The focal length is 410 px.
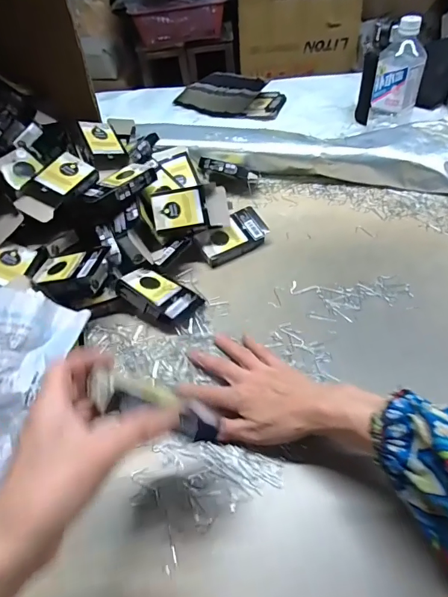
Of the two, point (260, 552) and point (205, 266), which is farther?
point (205, 266)

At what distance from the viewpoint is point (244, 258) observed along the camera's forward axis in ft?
1.900

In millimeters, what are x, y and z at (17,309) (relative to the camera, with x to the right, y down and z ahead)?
(-215, 12, 432)

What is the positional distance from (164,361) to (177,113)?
68.8 cm

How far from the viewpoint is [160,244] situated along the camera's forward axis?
56.6cm

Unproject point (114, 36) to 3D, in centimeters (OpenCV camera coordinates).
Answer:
(-61.7, -148.1, 234.1)

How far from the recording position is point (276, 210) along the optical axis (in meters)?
0.662

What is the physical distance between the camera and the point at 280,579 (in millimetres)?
316

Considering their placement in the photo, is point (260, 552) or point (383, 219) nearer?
point (260, 552)

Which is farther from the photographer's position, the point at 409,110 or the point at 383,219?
the point at 409,110

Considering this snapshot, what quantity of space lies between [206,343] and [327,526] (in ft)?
0.723

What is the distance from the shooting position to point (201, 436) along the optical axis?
30.0 cm

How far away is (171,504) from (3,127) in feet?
1.646

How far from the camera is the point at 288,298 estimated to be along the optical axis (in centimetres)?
52.1

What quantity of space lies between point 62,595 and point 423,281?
0.494 m

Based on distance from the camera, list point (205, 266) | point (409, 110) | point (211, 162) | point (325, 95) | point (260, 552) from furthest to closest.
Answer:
1. point (325, 95)
2. point (409, 110)
3. point (211, 162)
4. point (205, 266)
5. point (260, 552)

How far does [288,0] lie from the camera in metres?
1.917

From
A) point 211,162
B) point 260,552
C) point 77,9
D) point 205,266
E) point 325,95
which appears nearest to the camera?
point 260,552

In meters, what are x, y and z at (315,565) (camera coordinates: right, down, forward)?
(0.070, 0.206, 0.319)

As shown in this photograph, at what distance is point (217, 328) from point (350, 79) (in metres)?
0.797

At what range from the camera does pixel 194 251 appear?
587mm

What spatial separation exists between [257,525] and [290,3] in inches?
88.08

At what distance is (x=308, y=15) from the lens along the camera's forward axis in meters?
1.952
